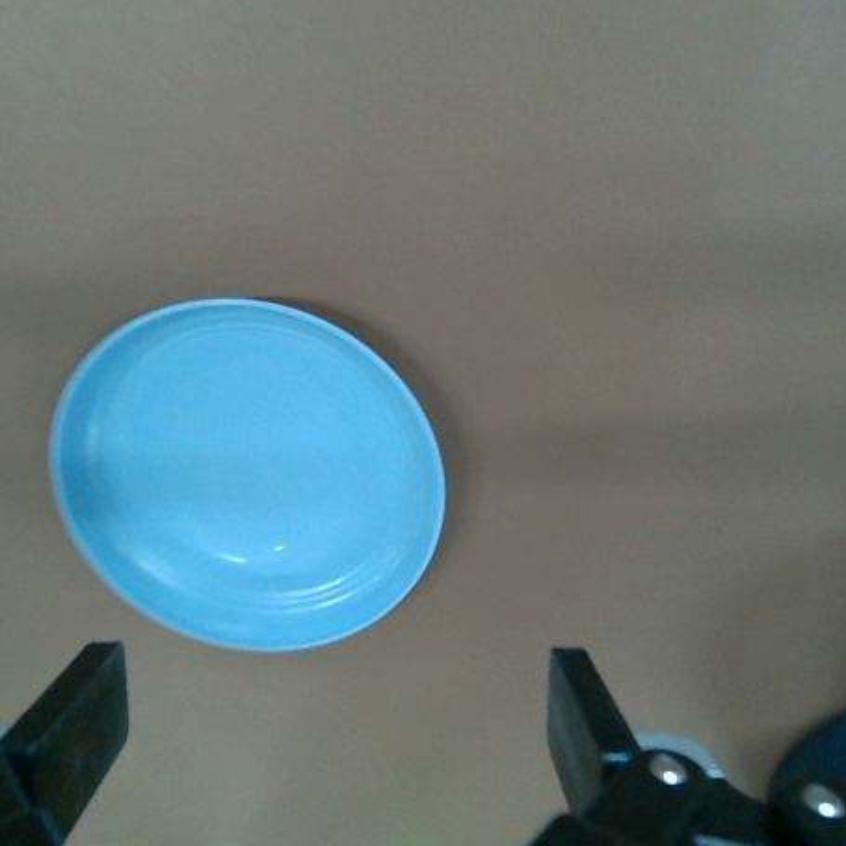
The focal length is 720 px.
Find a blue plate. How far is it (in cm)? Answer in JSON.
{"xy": [248, 475], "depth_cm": 37.9}
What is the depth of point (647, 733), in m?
0.432
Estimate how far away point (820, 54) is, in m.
0.293
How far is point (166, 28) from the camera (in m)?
0.306
